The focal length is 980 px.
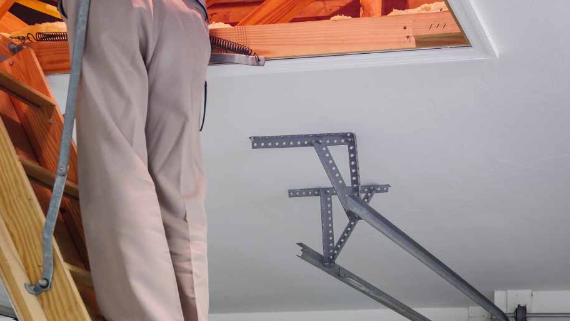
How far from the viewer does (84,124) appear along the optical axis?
250cm

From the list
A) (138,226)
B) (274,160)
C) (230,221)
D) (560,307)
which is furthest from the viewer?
(560,307)

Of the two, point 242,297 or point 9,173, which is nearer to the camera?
point 9,173

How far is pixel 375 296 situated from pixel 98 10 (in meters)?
2.57

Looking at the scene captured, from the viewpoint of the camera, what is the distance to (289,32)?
10.2 feet

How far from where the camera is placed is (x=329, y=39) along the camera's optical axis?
3117 millimetres

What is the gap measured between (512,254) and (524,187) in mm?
1113

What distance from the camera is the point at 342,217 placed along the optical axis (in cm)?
465

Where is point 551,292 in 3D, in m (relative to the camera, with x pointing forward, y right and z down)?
(5.92, 1.59, 0.79)

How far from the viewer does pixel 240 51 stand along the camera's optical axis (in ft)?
10.3

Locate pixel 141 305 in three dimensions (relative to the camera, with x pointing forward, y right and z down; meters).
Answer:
(2.33, -0.34, 0.35)

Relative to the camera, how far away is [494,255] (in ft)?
17.1

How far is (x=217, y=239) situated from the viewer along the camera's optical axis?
5.03 m

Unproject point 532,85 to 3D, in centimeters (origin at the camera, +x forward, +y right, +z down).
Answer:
(321, 80, -24)

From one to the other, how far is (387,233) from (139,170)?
160 centimetres

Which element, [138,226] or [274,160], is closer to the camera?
[138,226]

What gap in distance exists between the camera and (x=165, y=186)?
2575 millimetres

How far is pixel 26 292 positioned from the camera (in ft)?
7.92

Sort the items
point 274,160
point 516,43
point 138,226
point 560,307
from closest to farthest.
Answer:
1. point 138,226
2. point 516,43
3. point 274,160
4. point 560,307

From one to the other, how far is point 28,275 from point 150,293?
13.1 inches

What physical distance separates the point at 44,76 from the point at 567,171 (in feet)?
6.84

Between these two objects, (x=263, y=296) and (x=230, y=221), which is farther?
(x=263, y=296)

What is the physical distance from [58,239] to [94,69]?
1.84 ft
